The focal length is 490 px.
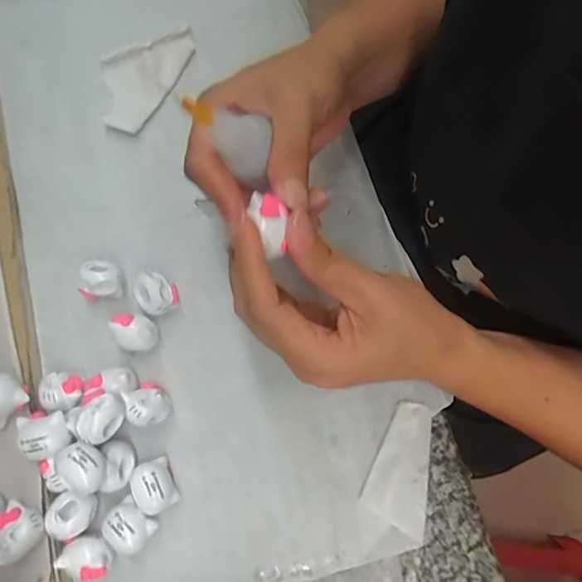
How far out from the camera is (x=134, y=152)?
1.026 feet

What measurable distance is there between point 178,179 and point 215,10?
12.9 centimetres

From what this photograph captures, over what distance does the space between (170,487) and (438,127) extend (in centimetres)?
24.6

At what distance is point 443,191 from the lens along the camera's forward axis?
287mm

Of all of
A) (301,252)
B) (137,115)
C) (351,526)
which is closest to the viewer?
(301,252)

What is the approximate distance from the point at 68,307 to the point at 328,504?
184 mm

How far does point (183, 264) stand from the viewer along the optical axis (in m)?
0.294

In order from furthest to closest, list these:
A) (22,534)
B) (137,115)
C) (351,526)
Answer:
(137,115) → (351,526) → (22,534)

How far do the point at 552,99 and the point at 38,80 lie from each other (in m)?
0.310

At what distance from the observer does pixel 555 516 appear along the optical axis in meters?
1.019

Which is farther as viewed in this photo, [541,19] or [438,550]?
[438,550]

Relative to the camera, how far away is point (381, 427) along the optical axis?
0.902 feet

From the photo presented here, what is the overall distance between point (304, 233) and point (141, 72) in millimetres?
201

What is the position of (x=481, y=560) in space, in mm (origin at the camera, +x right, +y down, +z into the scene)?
(103, 146, 265)

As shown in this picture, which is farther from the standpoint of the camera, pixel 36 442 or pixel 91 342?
pixel 91 342

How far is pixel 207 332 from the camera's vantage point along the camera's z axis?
28.8cm

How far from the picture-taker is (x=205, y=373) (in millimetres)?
283

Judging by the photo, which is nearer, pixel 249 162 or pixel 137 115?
pixel 249 162

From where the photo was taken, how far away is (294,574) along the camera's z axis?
256 millimetres

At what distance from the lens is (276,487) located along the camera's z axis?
0.880 feet

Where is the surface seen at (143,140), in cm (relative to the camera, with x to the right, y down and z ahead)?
(-9.4, -9.6, 31.3)

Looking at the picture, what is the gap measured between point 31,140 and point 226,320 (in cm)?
17.0

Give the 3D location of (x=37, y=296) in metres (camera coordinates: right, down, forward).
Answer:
(-0.144, 0.003, 0.278)
